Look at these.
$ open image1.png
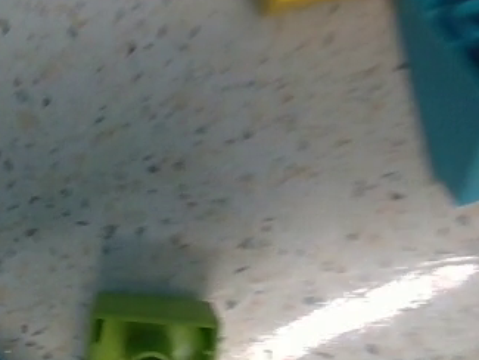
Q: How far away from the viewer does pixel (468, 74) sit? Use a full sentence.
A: The range from the camera to pixel (468, 74) is 0.138 m.
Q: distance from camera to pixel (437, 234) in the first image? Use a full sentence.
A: Pixel (437, 234) in the first image appears at a camera distance of 0.170 m.
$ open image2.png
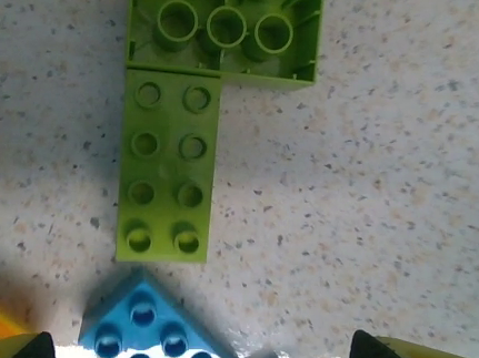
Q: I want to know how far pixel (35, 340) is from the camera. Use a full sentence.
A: The camera depth at pixel (35, 340) is 0.079 m.
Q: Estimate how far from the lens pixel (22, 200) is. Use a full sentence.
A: The range from the camera to pixel (22, 200) is 0.149 m.
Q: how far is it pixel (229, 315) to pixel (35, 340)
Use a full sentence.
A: The estimated distance from pixel (35, 340) to pixel (229, 315) is 0.104 m.
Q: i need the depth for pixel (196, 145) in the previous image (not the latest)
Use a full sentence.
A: From where the picture was taken, pixel (196, 145) in the previous image (not the latest) is about 0.156 m away.
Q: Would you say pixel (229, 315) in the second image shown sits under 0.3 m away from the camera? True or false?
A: True
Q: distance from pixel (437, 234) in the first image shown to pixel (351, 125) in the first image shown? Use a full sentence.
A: The actual distance between pixel (437, 234) in the first image shown and pixel (351, 125) in the first image shown is close to 0.041 m.
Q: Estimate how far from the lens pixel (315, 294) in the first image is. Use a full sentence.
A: The estimated depth of pixel (315, 294) in the first image from the camera is 0.165 m.
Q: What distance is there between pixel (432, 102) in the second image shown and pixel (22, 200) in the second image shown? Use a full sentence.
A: Measured point to point, pixel (432, 102) in the second image shown and pixel (22, 200) in the second image shown are 0.167 m apart.
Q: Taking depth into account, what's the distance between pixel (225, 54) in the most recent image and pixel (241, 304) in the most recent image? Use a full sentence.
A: Taking depth into account, pixel (225, 54) in the most recent image and pixel (241, 304) in the most recent image are 0.097 m apart.
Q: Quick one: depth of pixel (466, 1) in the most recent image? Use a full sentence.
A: The estimated depth of pixel (466, 1) in the most recent image from the camera is 0.188 m.
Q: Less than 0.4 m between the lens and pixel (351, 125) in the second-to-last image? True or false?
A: True
